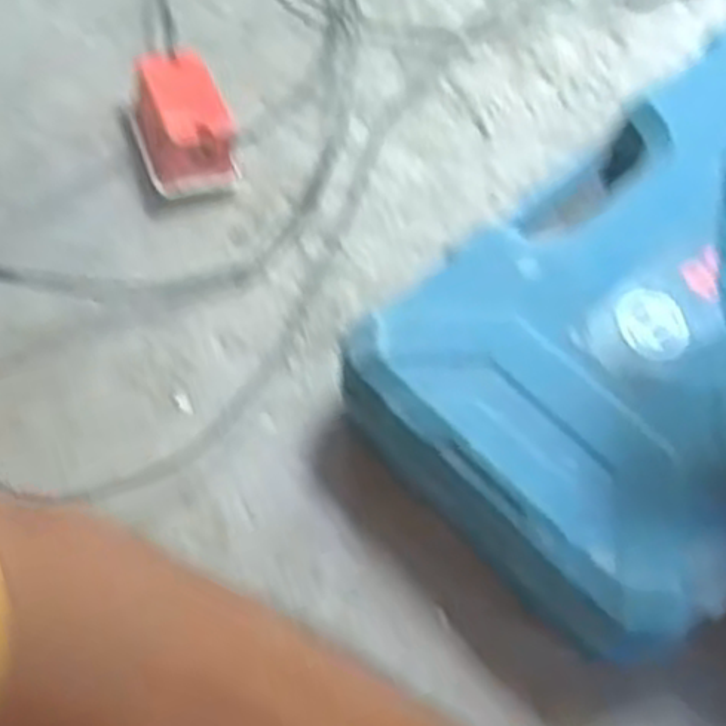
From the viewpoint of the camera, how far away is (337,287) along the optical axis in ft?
2.756

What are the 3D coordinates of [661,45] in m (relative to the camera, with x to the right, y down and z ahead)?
(0.250, -0.271, 0.968)

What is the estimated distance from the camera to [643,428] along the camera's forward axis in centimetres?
67.5

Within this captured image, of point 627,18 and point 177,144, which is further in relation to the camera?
point 627,18

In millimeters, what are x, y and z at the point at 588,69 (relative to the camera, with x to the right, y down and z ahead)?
(181, -241, 925)

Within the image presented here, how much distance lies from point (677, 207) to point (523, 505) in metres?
0.233

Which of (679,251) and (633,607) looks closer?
(633,607)

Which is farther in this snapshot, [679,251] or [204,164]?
[204,164]

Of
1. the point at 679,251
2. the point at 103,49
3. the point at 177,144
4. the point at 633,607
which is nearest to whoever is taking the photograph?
the point at 633,607

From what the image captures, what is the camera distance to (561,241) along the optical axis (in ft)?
2.453

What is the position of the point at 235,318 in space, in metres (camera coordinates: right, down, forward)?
(-0.098, -0.034, 0.821)

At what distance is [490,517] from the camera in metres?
0.671

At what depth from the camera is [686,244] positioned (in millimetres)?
726

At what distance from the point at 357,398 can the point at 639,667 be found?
0.241m

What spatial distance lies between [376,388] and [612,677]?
0.237m

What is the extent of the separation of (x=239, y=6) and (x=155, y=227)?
0.247m

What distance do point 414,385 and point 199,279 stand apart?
0.232 metres

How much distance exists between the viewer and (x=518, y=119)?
0.919 metres

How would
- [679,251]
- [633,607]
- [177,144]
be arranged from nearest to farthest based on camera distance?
[633,607], [679,251], [177,144]

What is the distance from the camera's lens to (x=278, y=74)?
949mm

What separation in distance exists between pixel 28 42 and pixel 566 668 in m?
0.719

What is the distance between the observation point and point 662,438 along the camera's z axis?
67.1 centimetres

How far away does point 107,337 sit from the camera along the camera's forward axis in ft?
2.654
